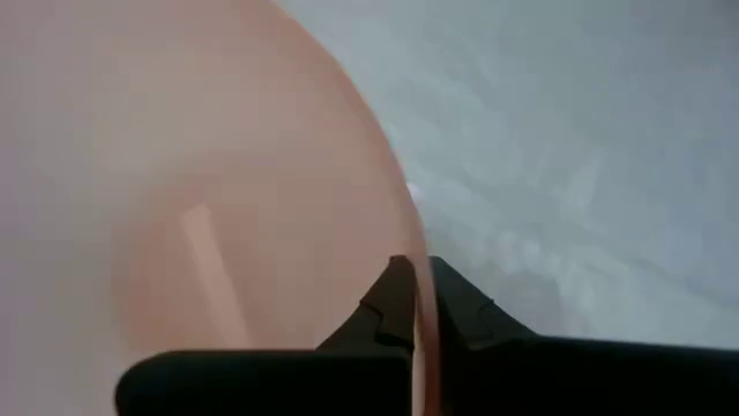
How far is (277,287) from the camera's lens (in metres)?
0.152

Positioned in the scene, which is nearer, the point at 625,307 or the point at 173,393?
the point at 173,393

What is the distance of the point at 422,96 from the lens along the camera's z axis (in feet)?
0.563

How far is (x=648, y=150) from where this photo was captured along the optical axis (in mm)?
160

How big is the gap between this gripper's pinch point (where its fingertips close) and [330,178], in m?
0.055

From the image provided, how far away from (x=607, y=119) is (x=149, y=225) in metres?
0.204

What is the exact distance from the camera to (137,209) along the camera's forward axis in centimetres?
15.6

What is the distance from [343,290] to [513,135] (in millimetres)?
100

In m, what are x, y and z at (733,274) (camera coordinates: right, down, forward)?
(0.147, 0.026, 0.149)

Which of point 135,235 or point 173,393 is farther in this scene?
point 135,235

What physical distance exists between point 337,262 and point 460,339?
91mm

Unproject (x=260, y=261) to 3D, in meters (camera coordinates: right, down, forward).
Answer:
(-0.045, 0.021, 0.154)

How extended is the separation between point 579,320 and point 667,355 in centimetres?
13.3

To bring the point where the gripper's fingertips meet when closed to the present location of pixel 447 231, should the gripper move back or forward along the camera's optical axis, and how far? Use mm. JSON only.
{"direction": "forward", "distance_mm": 51}

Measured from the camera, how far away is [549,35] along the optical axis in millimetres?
173

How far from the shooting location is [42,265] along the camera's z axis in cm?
14.9

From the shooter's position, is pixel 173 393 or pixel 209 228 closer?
pixel 173 393

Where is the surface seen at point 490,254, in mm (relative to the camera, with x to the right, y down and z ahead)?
(51, 19, 157)

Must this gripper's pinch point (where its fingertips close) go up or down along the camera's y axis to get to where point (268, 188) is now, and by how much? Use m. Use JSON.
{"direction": "up", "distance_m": 0.027}

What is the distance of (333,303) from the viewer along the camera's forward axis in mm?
147

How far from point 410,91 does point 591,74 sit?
3.24 inches

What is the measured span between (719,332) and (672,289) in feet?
0.073

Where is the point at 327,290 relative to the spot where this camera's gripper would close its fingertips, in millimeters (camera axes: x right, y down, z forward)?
(-27, 13, 38)

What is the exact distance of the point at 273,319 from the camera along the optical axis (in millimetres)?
151

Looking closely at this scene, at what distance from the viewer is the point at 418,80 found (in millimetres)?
173
